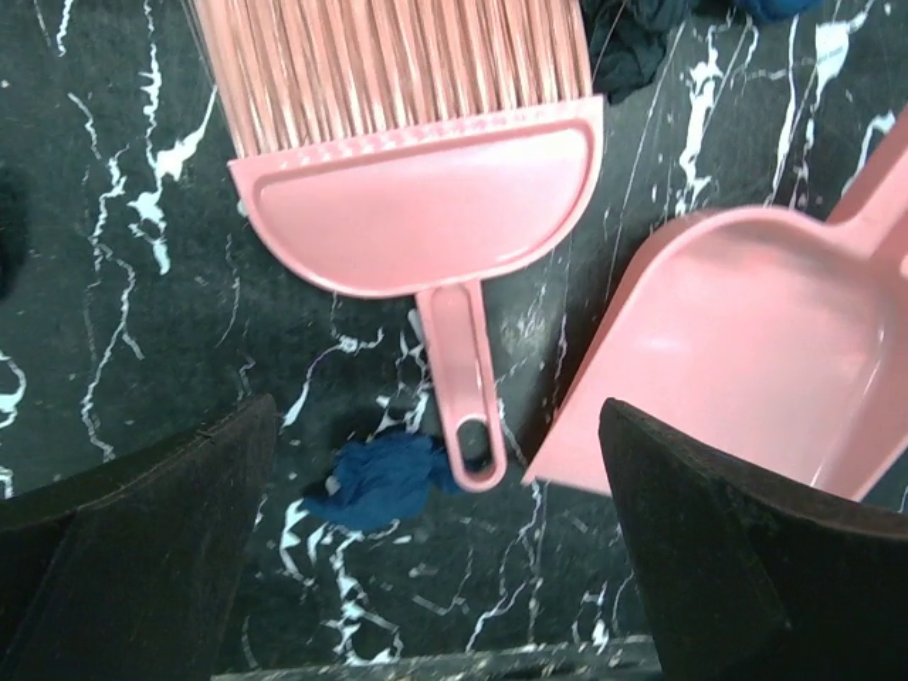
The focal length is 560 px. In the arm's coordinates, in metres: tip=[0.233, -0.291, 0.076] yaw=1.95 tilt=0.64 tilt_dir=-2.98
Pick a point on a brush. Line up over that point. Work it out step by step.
Brush: at (417, 138)
Where the gripper would land: (412, 355)
Gap right in the picture ≈ 0.000 m
Gap up in the picture ≈ 0.074 m
Picture right, in the arm's axes = (cos(yaw), sin(yaw)) = (cos(1.95), sin(1.95)) = (-0.370, 0.929)
Picture up, in the arm's axes = (-sin(yaw), cos(yaw)) = (-0.929, -0.370)
Move = gap right × picture right + gap up × picture up = 0.000 × (-0.370, 0.929) + 0.074 × (-0.929, -0.370) = (-0.069, -0.027) m
Target = tip + move = (0.233, -0.291) + (-0.069, -0.027) = (0.164, -0.318) m
Distance to move = √((-0.069)² + (-0.027)²) = 0.074 m
Already lined up (within 0.02 m)? 0.074 ≥ 0.02, so no
